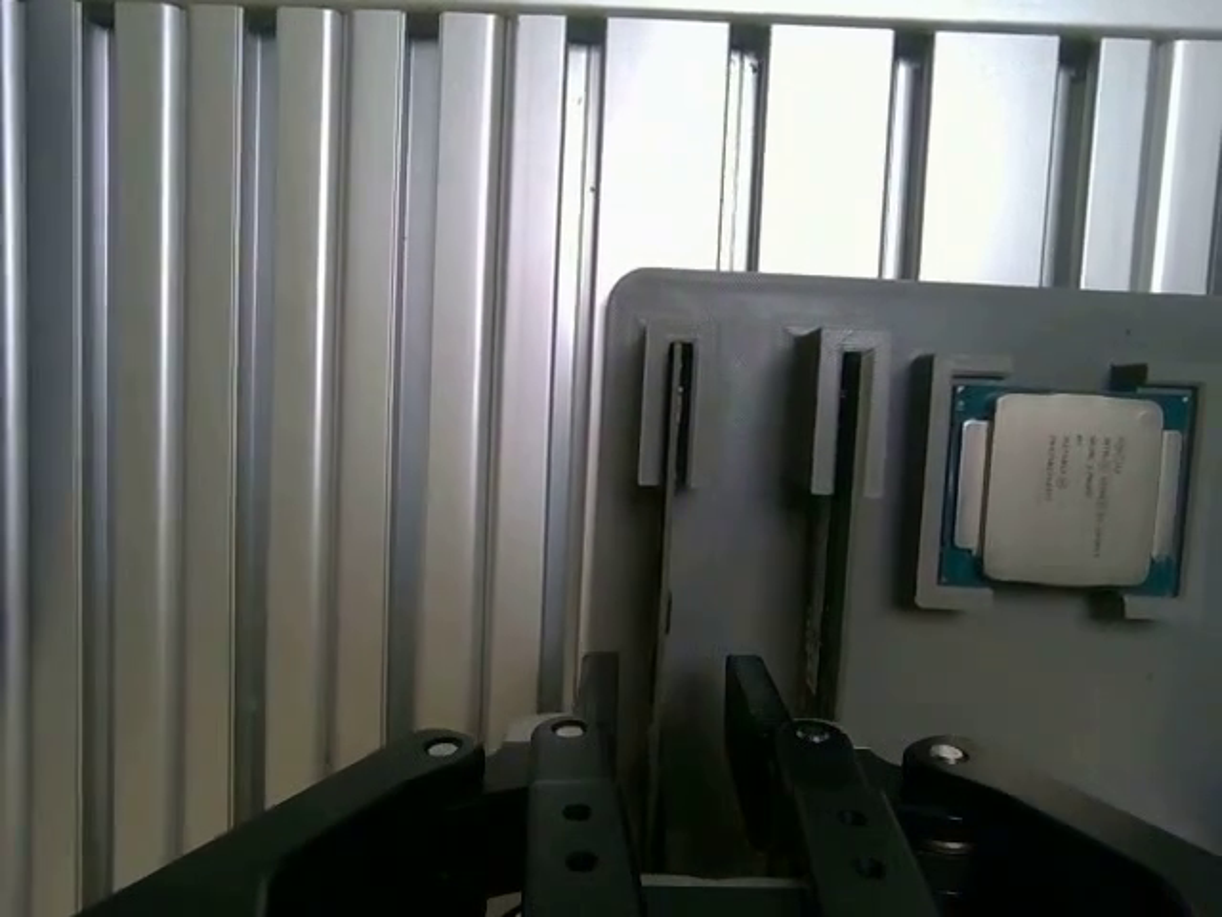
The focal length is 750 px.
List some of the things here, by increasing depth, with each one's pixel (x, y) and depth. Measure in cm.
silver computer processor: [1072, 499], 16.5 cm
gray plastic tray: [802, 526], 18.1 cm

